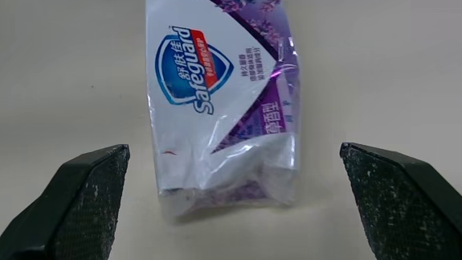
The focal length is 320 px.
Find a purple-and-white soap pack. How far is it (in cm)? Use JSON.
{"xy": [223, 70], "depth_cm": 12.6}
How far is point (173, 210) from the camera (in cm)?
11.8
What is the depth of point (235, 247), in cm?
12.9
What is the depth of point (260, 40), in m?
0.13
